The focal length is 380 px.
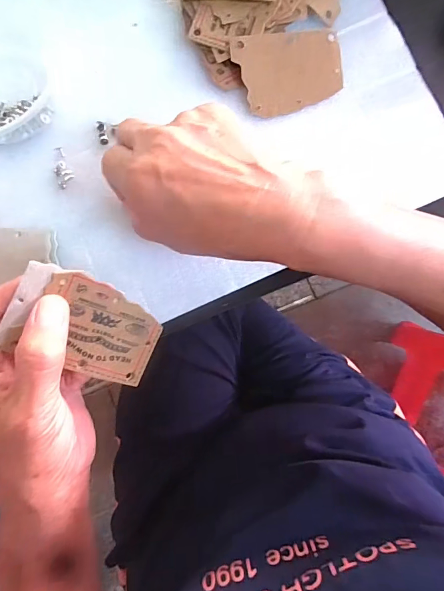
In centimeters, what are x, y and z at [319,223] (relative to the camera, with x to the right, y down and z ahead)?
(4.7, -3.6, 18.5)

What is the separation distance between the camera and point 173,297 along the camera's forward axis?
0.878 ft

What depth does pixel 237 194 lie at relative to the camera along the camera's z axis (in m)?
0.187

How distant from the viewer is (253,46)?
258 millimetres

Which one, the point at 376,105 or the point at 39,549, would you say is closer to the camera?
the point at 39,549

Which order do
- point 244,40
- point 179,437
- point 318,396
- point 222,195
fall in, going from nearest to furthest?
1. point 222,195
2. point 244,40
3. point 179,437
4. point 318,396

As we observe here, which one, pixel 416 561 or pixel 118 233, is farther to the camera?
pixel 118 233

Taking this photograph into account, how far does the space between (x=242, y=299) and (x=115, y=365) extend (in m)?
0.264

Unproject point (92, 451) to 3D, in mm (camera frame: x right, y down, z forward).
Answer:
(-82, 98, 241)

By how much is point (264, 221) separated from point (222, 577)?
22.0 centimetres

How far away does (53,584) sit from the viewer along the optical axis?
0.752 feet

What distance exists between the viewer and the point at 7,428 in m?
0.182

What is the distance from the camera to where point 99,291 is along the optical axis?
20.7 cm

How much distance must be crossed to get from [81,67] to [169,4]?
8.2cm

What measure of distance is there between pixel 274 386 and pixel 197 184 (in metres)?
0.320

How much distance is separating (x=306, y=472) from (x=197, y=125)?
0.272 meters

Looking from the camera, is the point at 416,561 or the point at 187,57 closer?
the point at 416,561

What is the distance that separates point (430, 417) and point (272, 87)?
1008mm

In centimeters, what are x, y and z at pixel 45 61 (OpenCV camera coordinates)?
(-13.4, -17.8, 26.8)

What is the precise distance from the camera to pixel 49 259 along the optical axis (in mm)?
265

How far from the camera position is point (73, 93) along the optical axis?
26.8 centimetres

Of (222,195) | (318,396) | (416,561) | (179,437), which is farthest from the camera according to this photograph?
(318,396)

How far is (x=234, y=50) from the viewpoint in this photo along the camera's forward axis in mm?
257
